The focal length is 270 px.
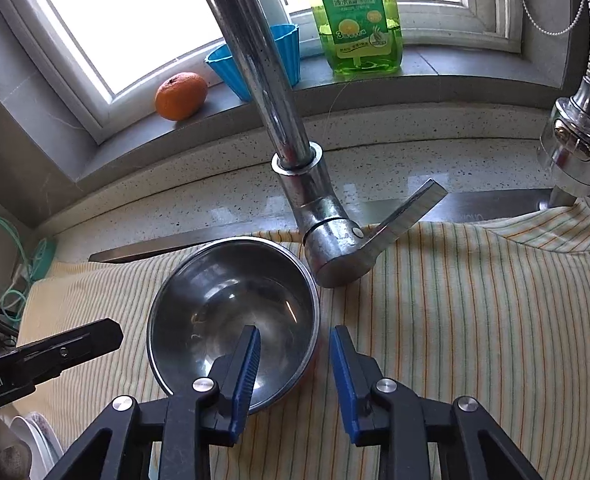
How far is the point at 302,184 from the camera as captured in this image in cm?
18.4

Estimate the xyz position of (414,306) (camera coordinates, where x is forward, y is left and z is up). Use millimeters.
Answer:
(172, -82, -44)

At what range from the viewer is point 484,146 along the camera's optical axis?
27.1cm

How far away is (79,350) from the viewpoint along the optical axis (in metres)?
0.10

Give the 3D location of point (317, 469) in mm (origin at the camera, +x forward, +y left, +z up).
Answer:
(130, -15, -146)

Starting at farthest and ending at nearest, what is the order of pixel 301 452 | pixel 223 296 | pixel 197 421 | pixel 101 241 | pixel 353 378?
pixel 101 241 > pixel 223 296 > pixel 301 452 > pixel 353 378 > pixel 197 421

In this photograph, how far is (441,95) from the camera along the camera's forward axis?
25.5 cm

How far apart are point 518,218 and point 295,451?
0.25 meters

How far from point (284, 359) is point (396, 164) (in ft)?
0.79

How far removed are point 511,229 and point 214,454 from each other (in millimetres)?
290

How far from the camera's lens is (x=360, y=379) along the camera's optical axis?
0.255 feet

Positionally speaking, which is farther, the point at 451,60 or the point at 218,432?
the point at 451,60

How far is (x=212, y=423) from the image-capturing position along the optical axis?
61 millimetres

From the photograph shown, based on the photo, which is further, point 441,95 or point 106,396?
point 441,95

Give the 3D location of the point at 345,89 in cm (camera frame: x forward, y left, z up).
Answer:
(27.3, -5.7, 17.1)

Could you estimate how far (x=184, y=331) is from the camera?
6.65 inches

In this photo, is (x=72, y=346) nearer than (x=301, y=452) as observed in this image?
Yes

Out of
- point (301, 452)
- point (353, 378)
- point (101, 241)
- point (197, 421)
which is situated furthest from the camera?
point (101, 241)

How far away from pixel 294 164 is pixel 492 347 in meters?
0.18

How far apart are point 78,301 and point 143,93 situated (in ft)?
1.14

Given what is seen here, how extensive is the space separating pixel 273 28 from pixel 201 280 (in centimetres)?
31.7

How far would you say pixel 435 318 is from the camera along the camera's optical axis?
0.16 meters

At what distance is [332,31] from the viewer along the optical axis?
227 mm
